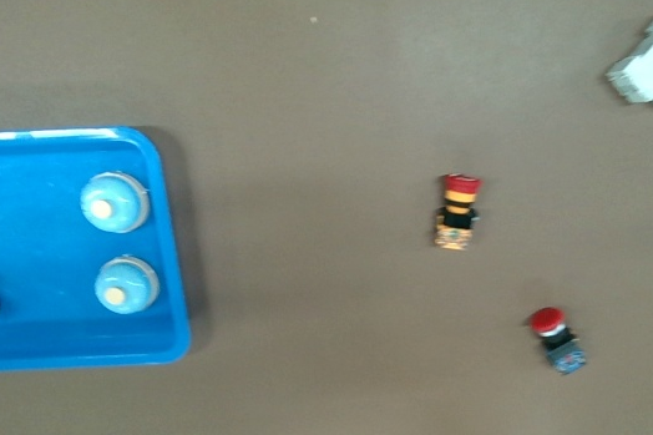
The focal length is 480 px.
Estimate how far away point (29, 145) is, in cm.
49.7
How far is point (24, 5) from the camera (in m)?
0.463
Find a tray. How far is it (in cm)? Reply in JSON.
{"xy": [36, 254], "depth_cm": 54.3}
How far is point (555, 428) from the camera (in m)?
0.635
